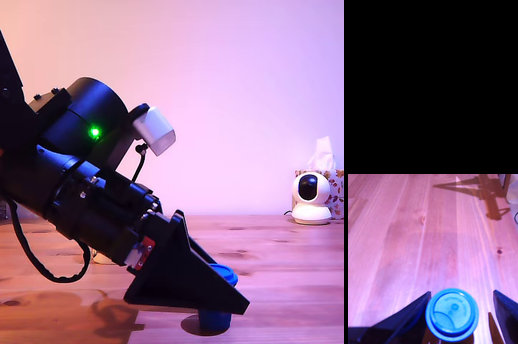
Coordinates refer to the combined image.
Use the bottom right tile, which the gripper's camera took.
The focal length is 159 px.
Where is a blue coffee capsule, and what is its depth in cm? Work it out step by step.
Location: (452, 314)
Endpoints: (425, 315), (478, 315)
Size in the image = 478 - 425 = 53 px
True size ≈ 3.3 cm
Depth = focal length * true size / size in the image = 159 * 3.3 / 53 = 9.9 cm
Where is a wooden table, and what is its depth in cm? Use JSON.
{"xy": [429, 237], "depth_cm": 20.8}
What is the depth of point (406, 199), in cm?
26.0
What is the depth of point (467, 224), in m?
0.229
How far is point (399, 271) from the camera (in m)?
0.174
